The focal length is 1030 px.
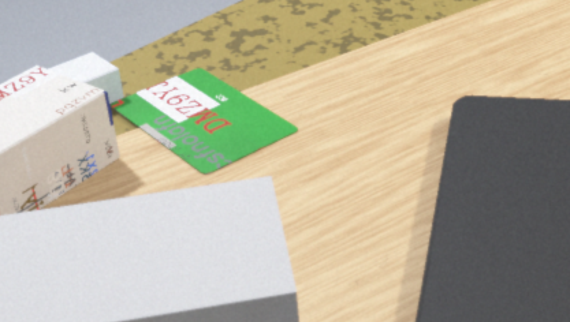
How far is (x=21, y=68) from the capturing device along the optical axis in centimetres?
209.0

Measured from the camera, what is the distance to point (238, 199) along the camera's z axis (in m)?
0.325

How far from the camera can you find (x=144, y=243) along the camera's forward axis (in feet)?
1.019

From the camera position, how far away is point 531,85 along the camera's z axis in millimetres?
508

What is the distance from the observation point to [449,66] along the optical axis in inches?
20.91

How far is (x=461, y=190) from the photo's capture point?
0.420m

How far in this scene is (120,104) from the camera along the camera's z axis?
52.3 centimetres

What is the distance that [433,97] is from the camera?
0.506 m
